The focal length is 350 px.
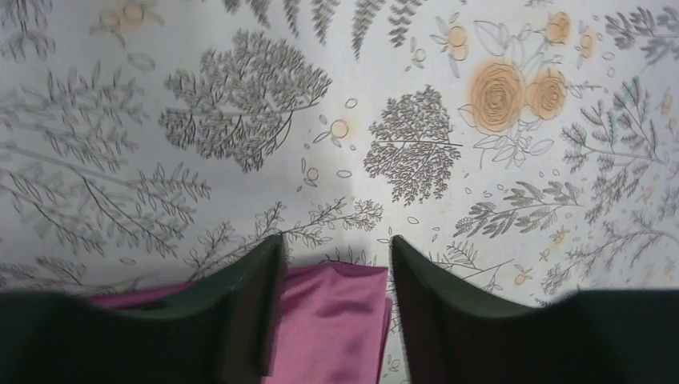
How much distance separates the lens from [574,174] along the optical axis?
236mm

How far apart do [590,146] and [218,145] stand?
24.1 cm

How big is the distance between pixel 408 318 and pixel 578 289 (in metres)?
0.237

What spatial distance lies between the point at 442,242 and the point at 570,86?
0.130 meters

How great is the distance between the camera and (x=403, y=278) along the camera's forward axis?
0.360 ft

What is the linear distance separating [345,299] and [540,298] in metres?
0.162

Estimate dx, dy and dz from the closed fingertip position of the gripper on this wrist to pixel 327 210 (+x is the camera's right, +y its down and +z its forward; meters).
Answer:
(-0.005, -0.011, 0.028)

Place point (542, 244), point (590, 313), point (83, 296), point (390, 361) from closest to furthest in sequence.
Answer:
point (590, 313)
point (83, 296)
point (390, 361)
point (542, 244)

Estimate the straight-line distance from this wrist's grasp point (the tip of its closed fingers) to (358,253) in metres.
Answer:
0.044

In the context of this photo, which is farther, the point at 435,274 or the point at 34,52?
the point at 34,52

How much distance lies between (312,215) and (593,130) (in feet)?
0.668

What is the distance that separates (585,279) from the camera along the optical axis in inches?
10.51

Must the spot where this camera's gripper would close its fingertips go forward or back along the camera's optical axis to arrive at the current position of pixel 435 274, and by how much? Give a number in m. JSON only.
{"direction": "back", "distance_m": 0.053}

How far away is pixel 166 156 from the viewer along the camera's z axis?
0.146 meters

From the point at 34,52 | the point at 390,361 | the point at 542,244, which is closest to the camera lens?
the point at 34,52

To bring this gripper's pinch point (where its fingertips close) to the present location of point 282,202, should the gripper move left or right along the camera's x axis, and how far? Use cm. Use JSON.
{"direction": "left", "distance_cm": 2.7}

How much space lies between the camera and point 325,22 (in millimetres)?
156

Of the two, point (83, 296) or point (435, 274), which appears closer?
point (435, 274)

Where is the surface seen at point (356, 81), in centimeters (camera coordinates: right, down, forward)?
(0.8, -5.6, 16.7)

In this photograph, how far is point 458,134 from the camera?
0.640ft

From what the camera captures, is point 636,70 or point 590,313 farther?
point 636,70

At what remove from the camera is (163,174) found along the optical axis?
14.7 centimetres

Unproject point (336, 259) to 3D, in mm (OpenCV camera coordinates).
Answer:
(-2, 34, 186)

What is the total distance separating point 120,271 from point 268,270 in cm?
8.4

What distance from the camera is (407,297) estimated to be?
10.3cm

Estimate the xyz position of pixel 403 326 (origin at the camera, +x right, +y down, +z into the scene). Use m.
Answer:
(0.020, 0.043, 0.113)

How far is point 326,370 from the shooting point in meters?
0.193
